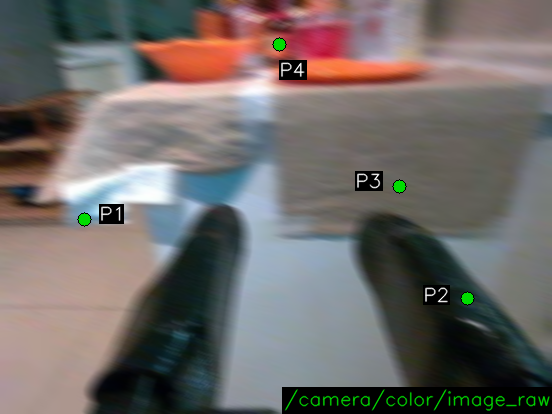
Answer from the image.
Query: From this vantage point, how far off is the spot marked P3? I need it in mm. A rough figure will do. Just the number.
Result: 450
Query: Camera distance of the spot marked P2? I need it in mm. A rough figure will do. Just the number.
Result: 61
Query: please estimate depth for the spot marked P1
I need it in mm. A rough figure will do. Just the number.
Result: 437
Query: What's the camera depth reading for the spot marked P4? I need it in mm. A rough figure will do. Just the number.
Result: 742
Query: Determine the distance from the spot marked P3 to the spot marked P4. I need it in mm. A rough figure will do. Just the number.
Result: 454
